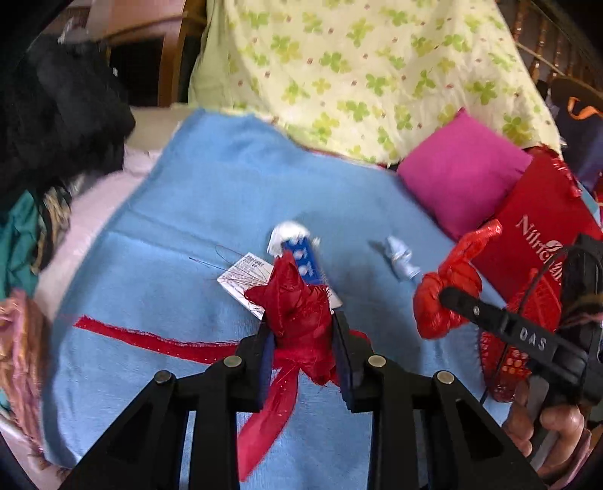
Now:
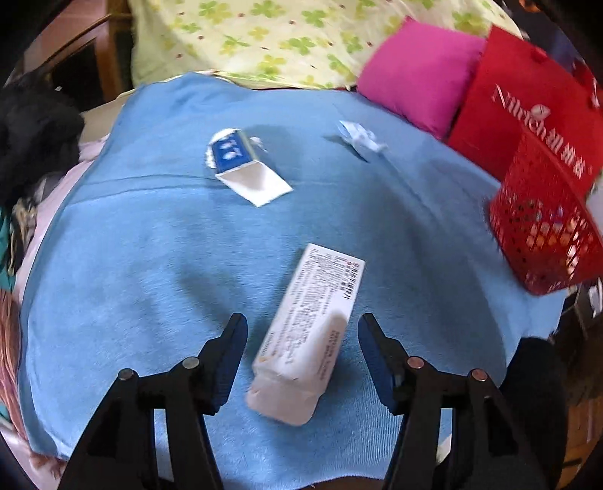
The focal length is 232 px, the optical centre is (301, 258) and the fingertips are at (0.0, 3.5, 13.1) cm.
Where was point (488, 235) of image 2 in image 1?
[476, 359]
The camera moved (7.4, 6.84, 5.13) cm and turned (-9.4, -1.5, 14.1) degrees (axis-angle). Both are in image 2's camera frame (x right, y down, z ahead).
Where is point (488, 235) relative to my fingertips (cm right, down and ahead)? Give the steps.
In image 1: (476, 359)
Lens distortion: too large to triangulate
Estimated depth ≈ 22.2 cm
Right of the camera ≈ 23.7 cm
Down from the camera ≈ -2.9 cm
From the fingertips = (right, down, depth) - fingertips = (23.7, -2.9, 22.2) - (0.0, 3.5, 13.1) = (23.7, -6.4, 9.1) cm
Is that point where the fingertips would close? no
